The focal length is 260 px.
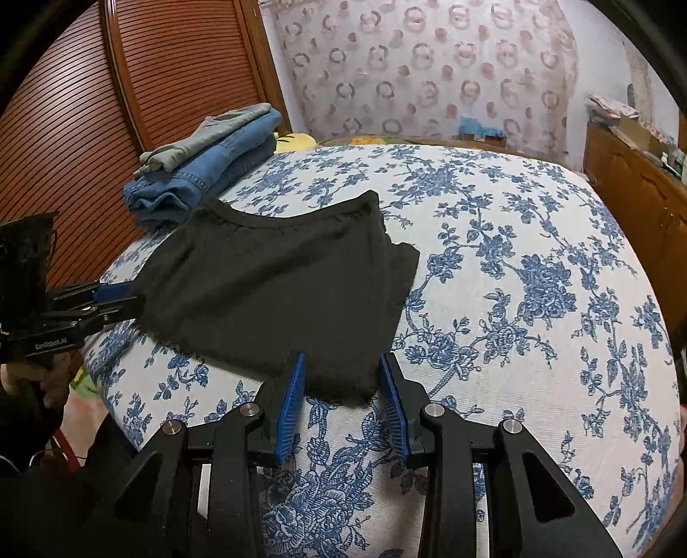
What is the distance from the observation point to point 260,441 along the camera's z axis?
69 mm

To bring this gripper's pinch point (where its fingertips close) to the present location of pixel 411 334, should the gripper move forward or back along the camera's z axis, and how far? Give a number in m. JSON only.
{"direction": "forward", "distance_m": 0.029}

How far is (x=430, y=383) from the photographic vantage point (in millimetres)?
134

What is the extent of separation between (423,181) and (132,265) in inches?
16.37

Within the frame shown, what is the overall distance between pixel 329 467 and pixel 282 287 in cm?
12.4

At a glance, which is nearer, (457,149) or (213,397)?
(213,397)

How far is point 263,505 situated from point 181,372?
0.114 meters

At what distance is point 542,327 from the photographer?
0.138 metres

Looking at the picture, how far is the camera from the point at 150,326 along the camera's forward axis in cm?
19.3

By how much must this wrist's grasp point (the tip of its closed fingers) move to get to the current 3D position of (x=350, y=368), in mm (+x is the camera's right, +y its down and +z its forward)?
(4, 2, 11)

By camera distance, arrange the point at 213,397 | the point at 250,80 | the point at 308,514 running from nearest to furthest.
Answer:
1. the point at 308,514
2. the point at 213,397
3. the point at 250,80

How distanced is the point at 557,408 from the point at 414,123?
7.234 ft

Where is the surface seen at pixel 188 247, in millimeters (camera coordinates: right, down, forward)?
(-145, -46, 226)

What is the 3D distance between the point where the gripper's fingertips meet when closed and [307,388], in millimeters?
28

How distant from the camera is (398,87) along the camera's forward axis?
1558mm

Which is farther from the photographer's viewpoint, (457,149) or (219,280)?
(457,149)

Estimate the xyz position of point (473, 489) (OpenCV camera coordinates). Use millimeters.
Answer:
(32, 47, 47)

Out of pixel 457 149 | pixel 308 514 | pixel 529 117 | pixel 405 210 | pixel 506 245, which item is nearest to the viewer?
pixel 308 514

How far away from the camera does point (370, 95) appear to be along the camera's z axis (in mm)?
1682

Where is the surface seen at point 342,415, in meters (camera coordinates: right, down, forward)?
(0.001, 0.063, 0.132)

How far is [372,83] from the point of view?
1600 mm

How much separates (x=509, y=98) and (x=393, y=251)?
6.887ft

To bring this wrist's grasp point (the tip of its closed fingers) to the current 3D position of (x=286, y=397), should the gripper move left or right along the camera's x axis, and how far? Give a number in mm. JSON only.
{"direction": "left", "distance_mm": 20}

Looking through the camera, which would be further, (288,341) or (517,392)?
(288,341)

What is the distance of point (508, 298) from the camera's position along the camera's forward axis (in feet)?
0.525

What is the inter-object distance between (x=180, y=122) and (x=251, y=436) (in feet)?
3.697

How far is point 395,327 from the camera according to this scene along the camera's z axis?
0.161 metres
